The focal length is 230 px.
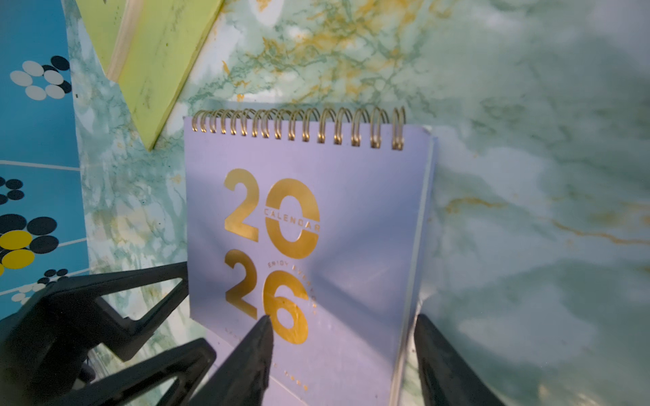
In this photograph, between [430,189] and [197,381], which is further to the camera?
[197,381]

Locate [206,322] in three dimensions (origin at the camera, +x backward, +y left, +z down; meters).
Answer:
(-0.161, 0.093, 0.082)

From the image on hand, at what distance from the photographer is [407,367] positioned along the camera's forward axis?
0.334 feet

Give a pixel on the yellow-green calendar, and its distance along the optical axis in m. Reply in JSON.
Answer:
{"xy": [151, 53], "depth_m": 0.181}

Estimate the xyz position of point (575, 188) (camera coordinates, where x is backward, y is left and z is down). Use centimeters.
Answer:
(-6.9, -7.2, -0.3)

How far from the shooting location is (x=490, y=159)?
0.08 m

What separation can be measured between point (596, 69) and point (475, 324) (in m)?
0.08

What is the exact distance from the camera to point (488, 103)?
78 mm

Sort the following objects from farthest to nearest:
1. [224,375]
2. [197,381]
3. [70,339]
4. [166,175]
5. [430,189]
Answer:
1. [166,175]
2. [70,339]
3. [197,381]
4. [430,189]
5. [224,375]

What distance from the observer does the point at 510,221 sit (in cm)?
7.8

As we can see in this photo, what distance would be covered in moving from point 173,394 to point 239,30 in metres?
0.18

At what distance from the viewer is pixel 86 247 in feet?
1.24

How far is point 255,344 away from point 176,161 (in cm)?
17.3

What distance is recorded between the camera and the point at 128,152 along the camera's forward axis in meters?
0.24

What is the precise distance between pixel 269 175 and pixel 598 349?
0.13m

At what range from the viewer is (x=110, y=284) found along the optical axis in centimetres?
15.3

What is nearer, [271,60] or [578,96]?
[578,96]

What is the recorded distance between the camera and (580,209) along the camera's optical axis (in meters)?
0.07
